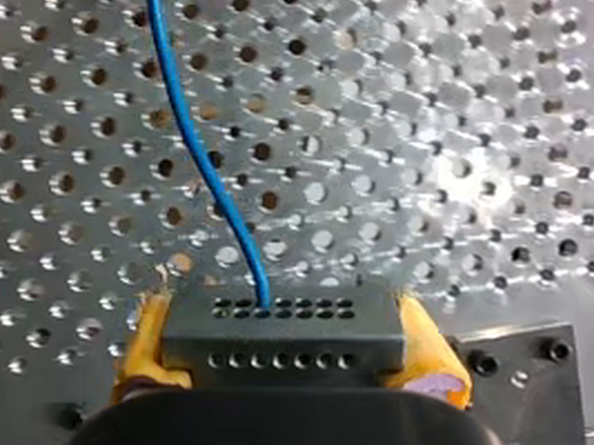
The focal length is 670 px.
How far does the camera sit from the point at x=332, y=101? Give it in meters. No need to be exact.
Roughly 0.27 meters.
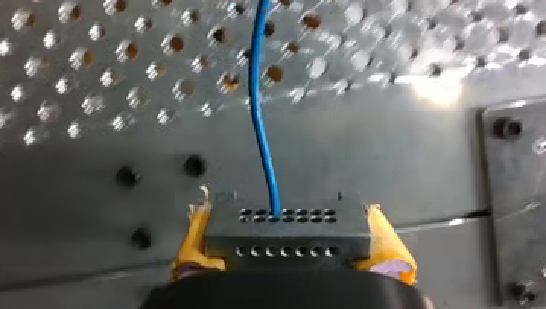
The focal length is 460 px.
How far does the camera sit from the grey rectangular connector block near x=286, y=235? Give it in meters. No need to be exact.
Roughly 0.11 meters.
